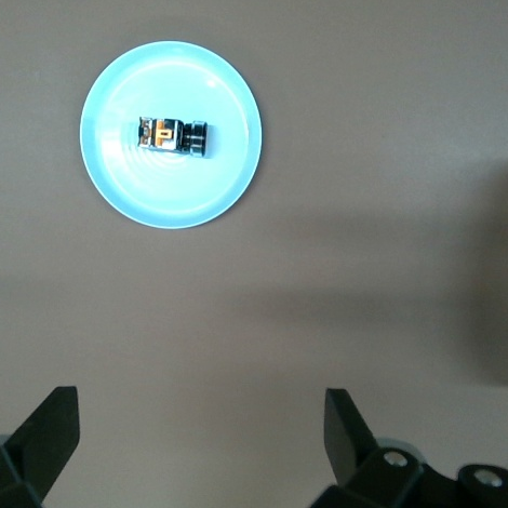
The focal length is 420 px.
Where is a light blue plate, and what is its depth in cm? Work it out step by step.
Position in the image: (163, 80)
Edge pixels: (170, 41), (170, 227)
Span in the image = 227 - 41 = 186 px
True span ≈ 18.5 cm
Depth = focal length × true span / span in the image = 420 × 18.5 / 186 = 41.8 cm
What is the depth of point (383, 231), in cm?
45.5
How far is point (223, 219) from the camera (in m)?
0.46
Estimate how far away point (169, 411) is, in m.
0.49
